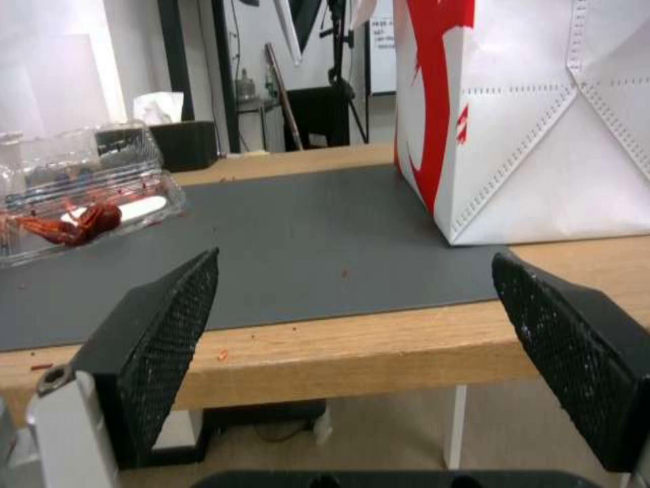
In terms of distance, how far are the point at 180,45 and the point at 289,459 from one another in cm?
99.7

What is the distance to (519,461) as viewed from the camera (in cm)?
101.3

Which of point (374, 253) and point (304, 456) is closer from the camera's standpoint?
point (374, 253)

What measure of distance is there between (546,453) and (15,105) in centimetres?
163.1

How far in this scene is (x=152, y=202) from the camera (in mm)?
466

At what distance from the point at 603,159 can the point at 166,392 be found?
12.50 inches

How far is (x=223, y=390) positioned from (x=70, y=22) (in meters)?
0.878

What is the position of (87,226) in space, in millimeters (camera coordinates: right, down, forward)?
(-278, -21, 379)

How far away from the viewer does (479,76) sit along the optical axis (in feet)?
0.801

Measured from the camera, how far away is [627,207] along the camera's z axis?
0.852 ft

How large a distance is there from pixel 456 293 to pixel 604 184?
0.149 m

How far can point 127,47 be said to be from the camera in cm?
80.7

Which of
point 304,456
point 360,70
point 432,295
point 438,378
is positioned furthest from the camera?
point 360,70

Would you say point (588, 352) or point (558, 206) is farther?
point (558, 206)

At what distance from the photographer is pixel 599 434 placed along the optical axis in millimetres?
75

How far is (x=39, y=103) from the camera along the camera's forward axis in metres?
0.758

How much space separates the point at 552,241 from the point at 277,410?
108.7 centimetres

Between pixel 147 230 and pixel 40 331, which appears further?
pixel 147 230

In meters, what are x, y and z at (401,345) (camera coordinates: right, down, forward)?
(0.043, 0.041, 0.187)

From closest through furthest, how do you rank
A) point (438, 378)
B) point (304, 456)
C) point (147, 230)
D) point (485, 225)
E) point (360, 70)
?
point (438, 378)
point (485, 225)
point (147, 230)
point (304, 456)
point (360, 70)

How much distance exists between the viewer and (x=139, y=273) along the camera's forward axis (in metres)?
0.320

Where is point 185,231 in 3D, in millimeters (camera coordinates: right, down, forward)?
(-175, -16, 405)

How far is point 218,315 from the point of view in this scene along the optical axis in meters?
0.236
